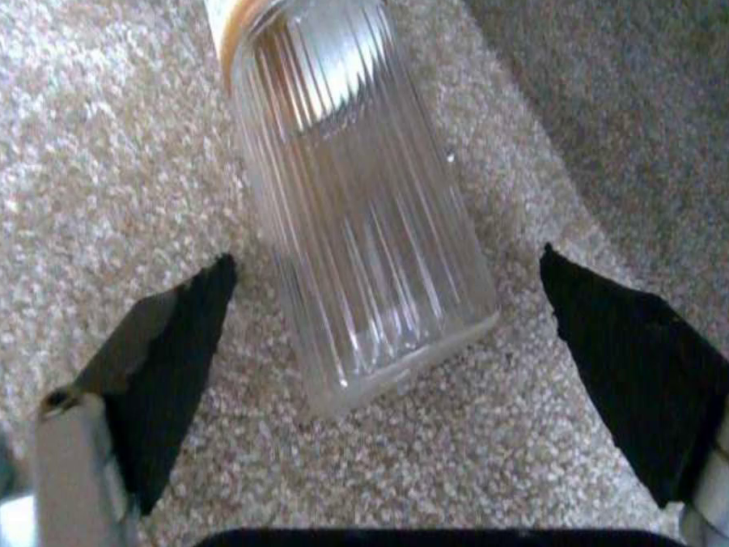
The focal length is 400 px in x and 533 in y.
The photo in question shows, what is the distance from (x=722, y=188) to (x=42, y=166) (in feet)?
0.996

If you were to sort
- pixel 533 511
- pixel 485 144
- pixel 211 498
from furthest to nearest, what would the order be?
1. pixel 485 144
2. pixel 533 511
3. pixel 211 498

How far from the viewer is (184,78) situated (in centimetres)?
13.5

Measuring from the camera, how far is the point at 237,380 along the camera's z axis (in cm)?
11.4

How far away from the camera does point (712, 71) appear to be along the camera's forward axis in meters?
0.247

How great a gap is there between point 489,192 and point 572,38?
0.104 metres

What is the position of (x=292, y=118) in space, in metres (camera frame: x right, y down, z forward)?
(-0.020, -0.032, 0.110)

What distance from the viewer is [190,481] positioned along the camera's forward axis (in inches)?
4.08

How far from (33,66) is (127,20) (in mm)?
30

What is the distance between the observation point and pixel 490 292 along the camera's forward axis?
0.467ft

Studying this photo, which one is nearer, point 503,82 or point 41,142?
point 41,142

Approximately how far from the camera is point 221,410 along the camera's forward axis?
0.362ft

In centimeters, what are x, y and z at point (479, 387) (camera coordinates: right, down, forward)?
(3.9, 2.9, 13.6)

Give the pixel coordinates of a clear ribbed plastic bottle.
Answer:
(359, 224)

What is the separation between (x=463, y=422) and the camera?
0.430 ft

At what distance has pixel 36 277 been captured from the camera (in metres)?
0.105

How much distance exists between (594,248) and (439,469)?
105mm

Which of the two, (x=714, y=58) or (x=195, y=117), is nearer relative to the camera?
(x=195, y=117)
